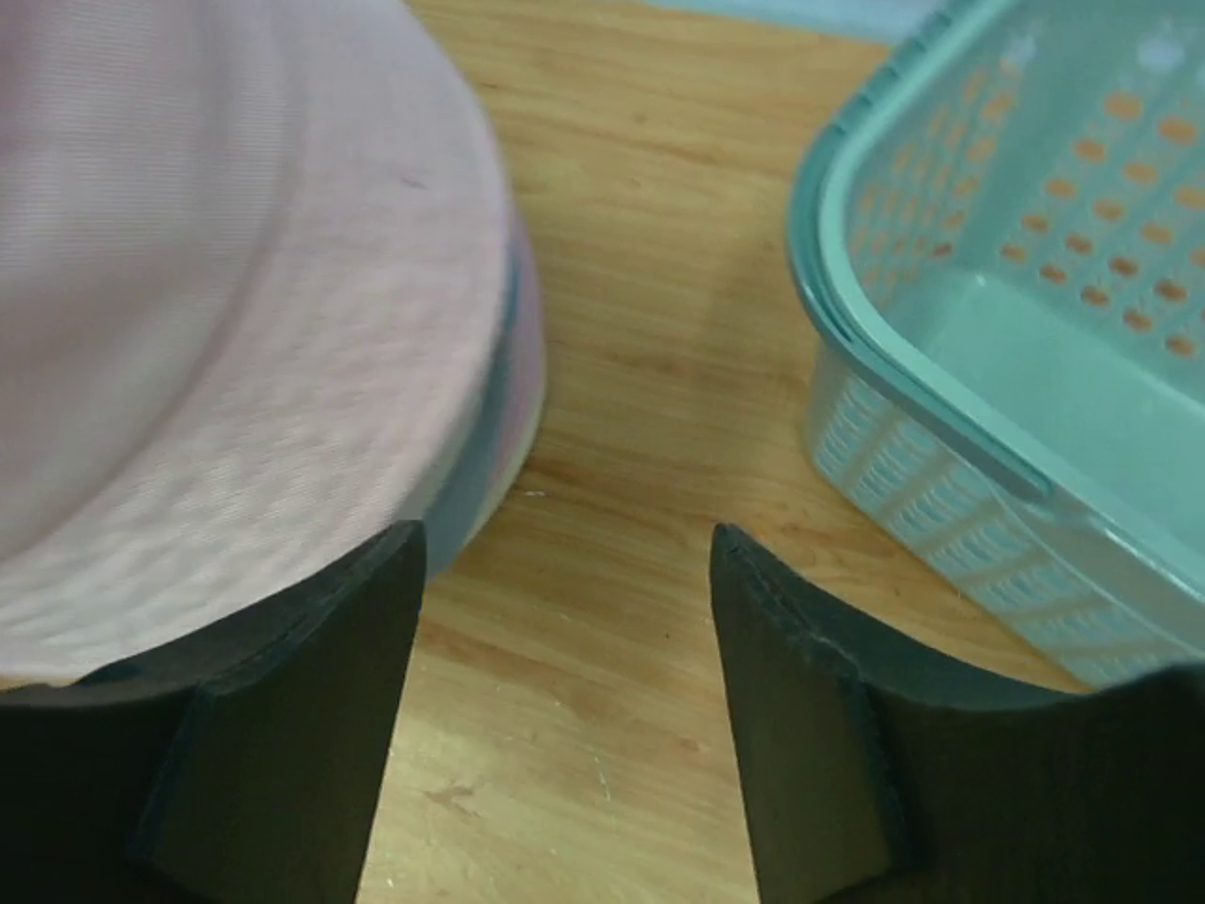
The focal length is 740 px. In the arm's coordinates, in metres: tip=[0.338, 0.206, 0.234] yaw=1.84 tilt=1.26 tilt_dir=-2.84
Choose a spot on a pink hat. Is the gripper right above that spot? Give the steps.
Pink hat: pixel (345, 330)
Going straight down, the gripper lands at: (627, 664)
Offset right in the image ~ -0.049 m
Offset up in the image ~ 0.048 m
Image right, in the arm's axes = (cos(yaw), sin(yaw)) = (cos(1.84), sin(1.84)) = (-0.266, 0.964)
Image up, in the arm's axes = (-sin(yaw), cos(yaw)) = (-0.964, -0.266)
Move = offset right * image right + offset up * image up = -0.049 * (-0.266, 0.964) + 0.048 * (-0.964, -0.266) = (-0.033, -0.060) m
Goal = tip + move = (0.338, 0.206) + (-0.033, -0.060) = (0.305, 0.146) m
Length of the move = sqrt((-0.033)**2 + (-0.060)**2) = 0.068 m
Lined up (within 0.02 m)? 0.068 >= 0.02, so no
